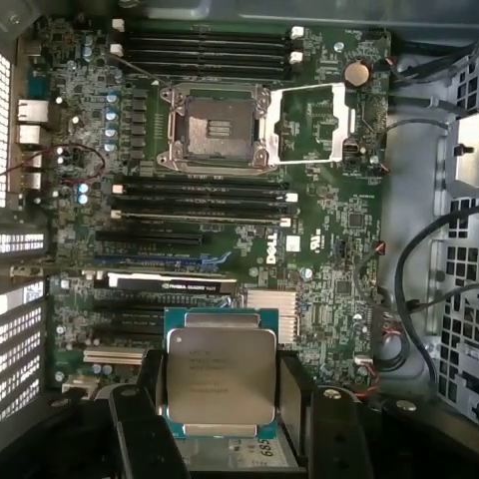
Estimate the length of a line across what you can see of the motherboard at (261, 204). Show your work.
Actual size ≈ 29.0 cm
Endpoints: (44, 204), (380, 204)
Apparent size = 380 - 44 = 336 px
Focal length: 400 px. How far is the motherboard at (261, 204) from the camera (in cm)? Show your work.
Distance from the camera = focal length · actual size / apparent size = 400 · 29.0 / 336 = 34.5 cm
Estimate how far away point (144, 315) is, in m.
0.343
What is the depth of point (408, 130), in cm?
35.2
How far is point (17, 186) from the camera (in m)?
0.316
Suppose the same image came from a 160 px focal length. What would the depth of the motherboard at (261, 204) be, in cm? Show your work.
Distance from the camera = focal length · actual size / apparent size = 160 · 29.0 / 336 = 13.8 cm
